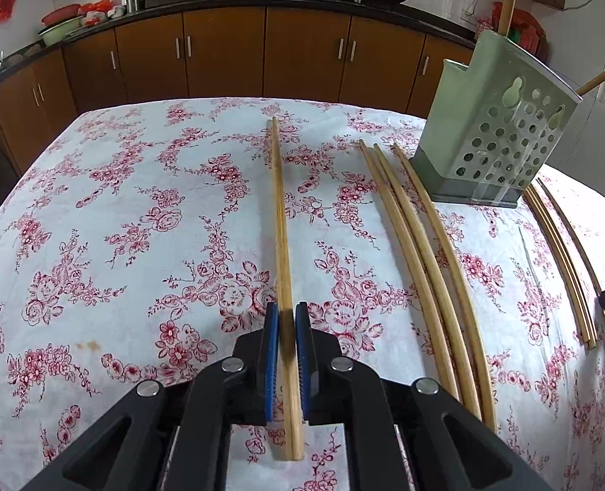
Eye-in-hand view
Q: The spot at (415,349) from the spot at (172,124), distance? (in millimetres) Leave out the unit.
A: 273
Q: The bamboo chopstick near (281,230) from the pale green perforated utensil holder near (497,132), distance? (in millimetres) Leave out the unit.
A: 171
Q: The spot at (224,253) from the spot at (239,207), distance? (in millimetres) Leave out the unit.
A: 37
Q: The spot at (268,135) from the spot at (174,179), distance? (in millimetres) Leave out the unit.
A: 92
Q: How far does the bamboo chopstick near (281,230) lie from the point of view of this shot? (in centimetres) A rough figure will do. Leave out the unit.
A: 16
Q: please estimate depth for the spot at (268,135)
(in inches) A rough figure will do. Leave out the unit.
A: 9
